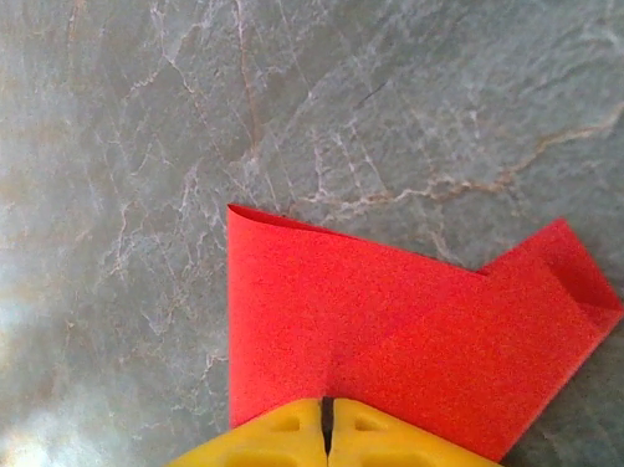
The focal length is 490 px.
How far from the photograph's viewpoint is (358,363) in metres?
0.085

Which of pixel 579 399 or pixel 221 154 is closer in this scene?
pixel 579 399

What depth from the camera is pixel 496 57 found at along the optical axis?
0.198 ft

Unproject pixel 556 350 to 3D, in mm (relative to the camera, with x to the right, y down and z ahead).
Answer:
(30, 15, 59)

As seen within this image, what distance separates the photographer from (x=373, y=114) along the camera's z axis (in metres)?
0.077

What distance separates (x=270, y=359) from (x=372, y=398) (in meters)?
0.029

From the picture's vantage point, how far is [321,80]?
3.31 inches

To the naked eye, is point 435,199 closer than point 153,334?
Yes

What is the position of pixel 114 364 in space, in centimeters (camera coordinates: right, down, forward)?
(-7.7, 5.2, 19.3)

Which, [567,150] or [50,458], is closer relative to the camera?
[567,150]

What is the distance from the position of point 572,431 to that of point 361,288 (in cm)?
3.7

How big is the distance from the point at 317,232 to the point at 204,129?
0.044 m

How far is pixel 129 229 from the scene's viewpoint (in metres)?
0.158

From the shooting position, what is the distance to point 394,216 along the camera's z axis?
77mm

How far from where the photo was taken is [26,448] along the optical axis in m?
0.396

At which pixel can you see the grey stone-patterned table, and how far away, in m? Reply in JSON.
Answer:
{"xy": [303, 72], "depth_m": 0.087}

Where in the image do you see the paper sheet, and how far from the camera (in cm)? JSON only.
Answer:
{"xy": [403, 319], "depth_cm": 7.6}

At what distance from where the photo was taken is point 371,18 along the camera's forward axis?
0.243 ft
